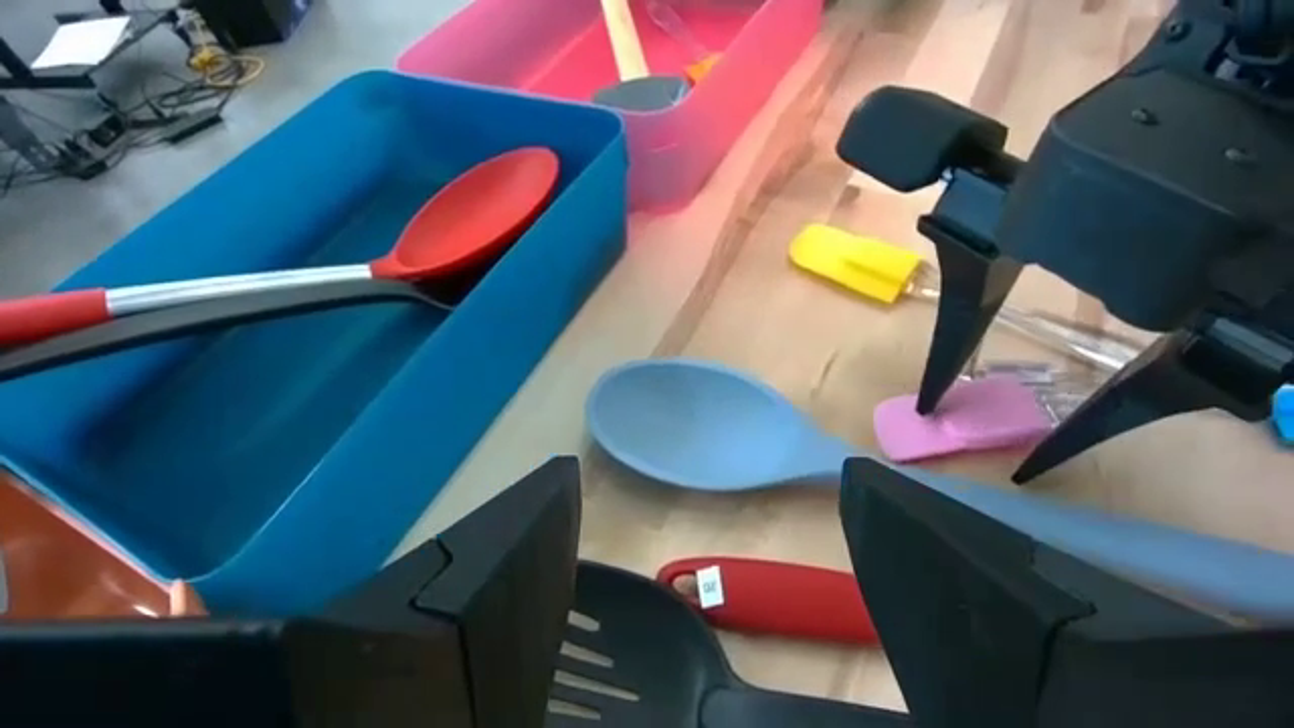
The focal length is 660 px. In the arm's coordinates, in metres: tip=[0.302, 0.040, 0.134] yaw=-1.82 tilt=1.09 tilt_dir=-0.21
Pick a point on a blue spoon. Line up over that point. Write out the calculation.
Blue spoon: pixel (696, 429)
Spot straight below the gripper: (717, 699)
Error right in the picture ≈ -0.002 m
Error up in the picture ≈ 0.096 m
Picture right, in the arm's axes = (cos(yaw), sin(yaw)) = (cos(-1.82), sin(-1.82)) = (-0.247, -0.969)
Picture up, in the arm's axes = (-sin(yaw), cos(yaw)) = (0.969, -0.247)
Move = error right × picture right + error up × picture up = -0.002 × (-0.247, -0.969) + 0.096 × (0.969, -0.247) = (0.094, -0.022) m
New position = tip + move = (0.302, 0.040) + (0.094, -0.022) = (0.396, 0.018) m
Length of the move = √(0.094² + (-0.022)²) = 0.097 m
Lined up to begin with (within 0.02 m)? 0.097 ≥ 0.02, so no
